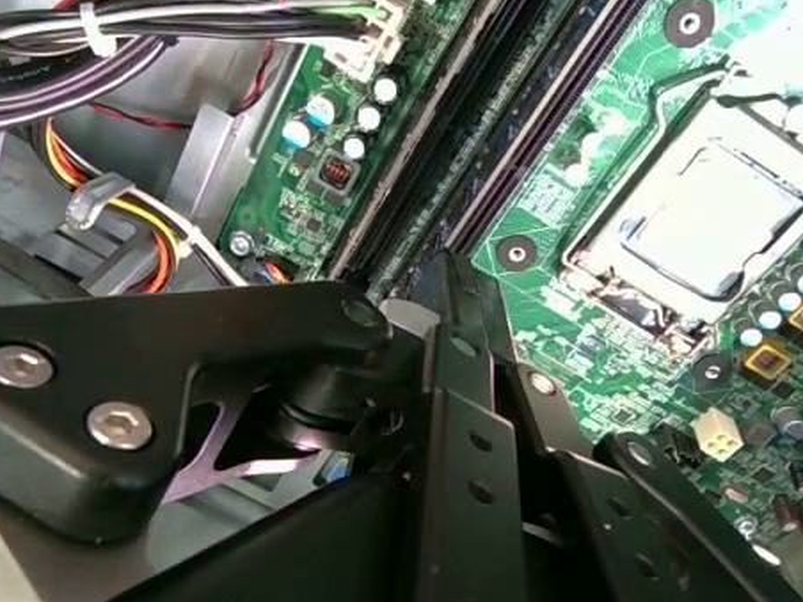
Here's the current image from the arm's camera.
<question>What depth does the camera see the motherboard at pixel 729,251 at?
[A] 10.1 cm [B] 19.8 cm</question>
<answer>[B] 19.8 cm</answer>
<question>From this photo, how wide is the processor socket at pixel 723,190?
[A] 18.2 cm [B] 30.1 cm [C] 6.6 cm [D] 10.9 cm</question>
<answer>[C] 6.6 cm</answer>
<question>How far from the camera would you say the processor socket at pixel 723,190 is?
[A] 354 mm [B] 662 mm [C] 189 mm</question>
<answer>[C] 189 mm</answer>
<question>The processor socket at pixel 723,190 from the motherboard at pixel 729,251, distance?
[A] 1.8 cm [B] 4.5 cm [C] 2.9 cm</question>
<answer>[A] 1.8 cm</answer>
